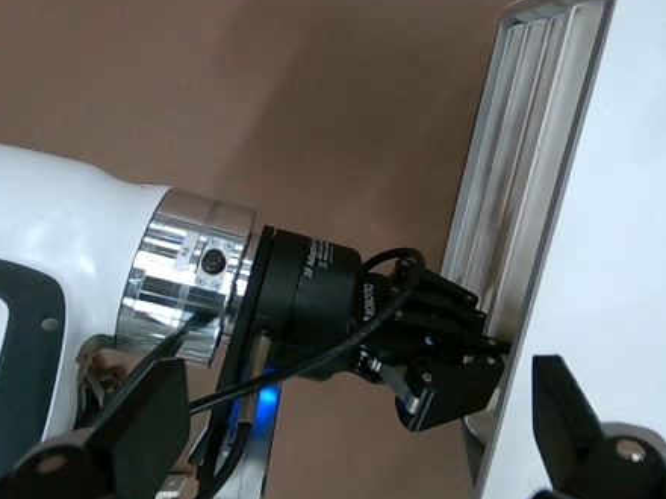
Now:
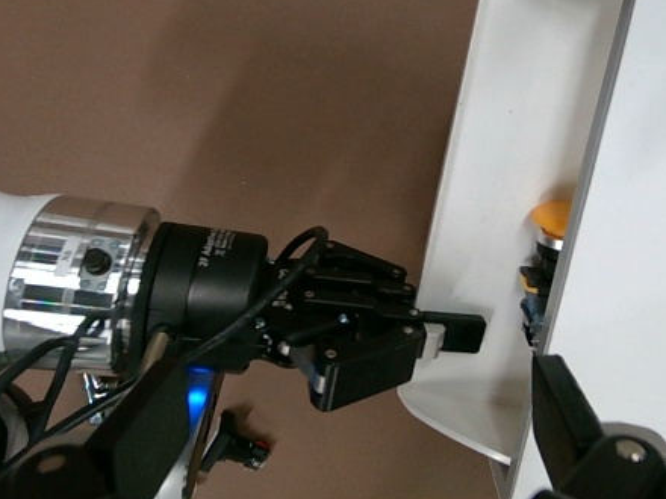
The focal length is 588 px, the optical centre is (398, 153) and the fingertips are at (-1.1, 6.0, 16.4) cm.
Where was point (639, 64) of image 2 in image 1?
[609, 98]
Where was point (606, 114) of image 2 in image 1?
[576, 143]
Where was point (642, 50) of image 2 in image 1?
[612, 85]
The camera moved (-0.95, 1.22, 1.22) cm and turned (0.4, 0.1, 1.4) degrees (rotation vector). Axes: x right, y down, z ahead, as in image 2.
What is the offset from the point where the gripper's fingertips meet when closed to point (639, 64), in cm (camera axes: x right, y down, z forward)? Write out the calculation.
Same point in image 1: (609, 98)
Lens distortion: small
Corrected for the turn = (609, 98) rotated by (-0.4, -0.1, -1.4) degrees = (606, 97)
Parallax in x = 606 - 639 = -33 px
Pixels from centre = 606 - 398 = 208 px
Depth = (focal length * move right - pixels from centre * move ahead) / parallax = (588 * (-0.95) - 208 * 1.22) / (-33) = (-558.6 - 253.76) / (-33) = -812.36 / (-33) = 24.6 cm
Right of the camera = (x - centre x) * depth / focal length = (639 - 398) * 24.6 / 588 = 10.1 cm
Down from the camera = (y - centre y) * depth / focal length = (64 - 153) * 24.6 / 588 = -3.7 cm
From the fingertips = (right, down, depth) - fingertips = (10.1, -3.7, 24.6) - (-1.1, 6.0, 16.4) = (11.2, -9.7, 8.2) cm
If I closed now, would that point be between the fingertips? no
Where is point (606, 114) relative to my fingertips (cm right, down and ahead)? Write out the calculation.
Same point in image 1: (576, 143)
Lens distortion: small
Corrected for the turn = (576, 143) rotated by (-0.4, -0.1, -1.4) degrees = (575, 143)
Parallax in x = 575 - 606 = -31 px
Pixels from centre = 575 - 398 = 177 px
Depth = (focal length * move right - pixels from centre * move ahead) / parallax = (588 * (-0.95) - 177 * 1.22) / (-31) = (-558.6 - 215.94) / (-31) = -774.54 / (-31) = 25.0 cm
Right of the camera = (x - centre x) * depth / focal length = (606 - 398) * 25.0 / 588 = 8.8 cm
Down from the camera = (y - centre y) * depth / focal length = (114 - 153) * 25.0 / 588 = -1.7 cm
From the fingertips = (right, down, depth) - fingertips = (8.8, -1.7, 25.0) - (-1.1, 6.0, 16.4) = (9.9, -7.7, 8.6) cm
If I closed now, would that point be between the fingertips? no
